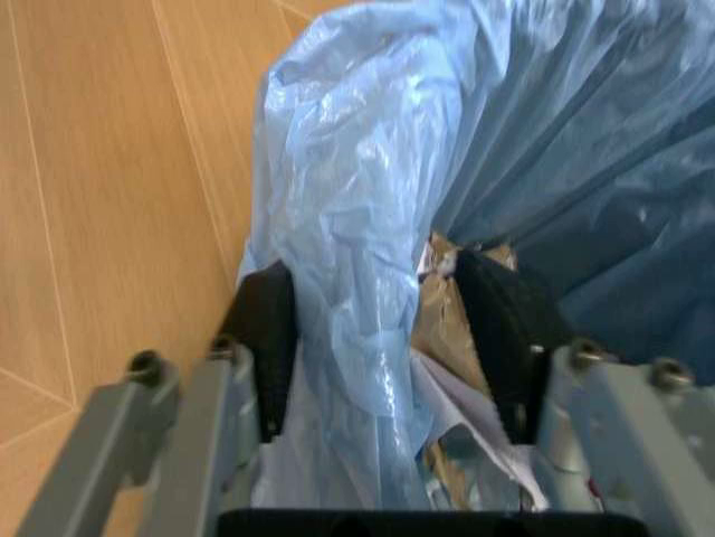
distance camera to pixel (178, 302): 0.36 m
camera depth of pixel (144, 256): 0.37 m
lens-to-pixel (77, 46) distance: 0.42 m
